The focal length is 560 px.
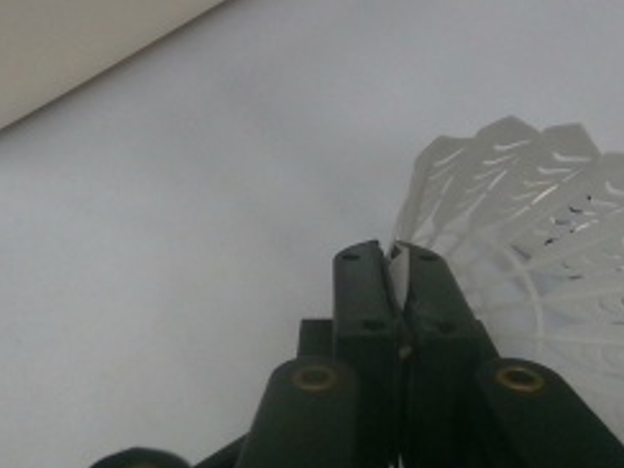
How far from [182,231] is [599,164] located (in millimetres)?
126

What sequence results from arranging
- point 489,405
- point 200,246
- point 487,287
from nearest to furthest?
point 489,405, point 487,287, point 200,246

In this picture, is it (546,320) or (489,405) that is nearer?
(489,405)

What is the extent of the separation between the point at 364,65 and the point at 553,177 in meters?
0.106

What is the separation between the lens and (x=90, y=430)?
0.524 feet

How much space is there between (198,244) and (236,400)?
5.3 cm

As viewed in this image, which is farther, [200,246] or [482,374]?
[200,246]

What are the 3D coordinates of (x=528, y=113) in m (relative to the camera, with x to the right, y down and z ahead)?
(0.083, -0.046, 0.212)

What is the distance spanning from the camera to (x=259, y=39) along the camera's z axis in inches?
8.87

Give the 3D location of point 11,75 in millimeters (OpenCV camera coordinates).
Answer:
(-96, -50, 182)

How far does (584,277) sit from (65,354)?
151 millimetres

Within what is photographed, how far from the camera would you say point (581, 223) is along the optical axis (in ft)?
0.458

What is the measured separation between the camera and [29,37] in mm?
176

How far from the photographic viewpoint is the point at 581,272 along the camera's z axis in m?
0.143

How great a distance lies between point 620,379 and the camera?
13.4 cm

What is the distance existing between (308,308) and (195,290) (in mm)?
37

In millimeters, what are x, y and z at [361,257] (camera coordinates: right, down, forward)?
(10, 5, 115)

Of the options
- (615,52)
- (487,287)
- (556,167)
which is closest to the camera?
(556,167)

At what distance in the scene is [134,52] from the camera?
0.211 metres

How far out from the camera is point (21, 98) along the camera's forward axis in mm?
192

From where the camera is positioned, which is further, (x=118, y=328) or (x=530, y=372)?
(x=118, y=328)

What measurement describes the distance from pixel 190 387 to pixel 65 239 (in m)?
0.066

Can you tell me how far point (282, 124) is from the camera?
207 mm
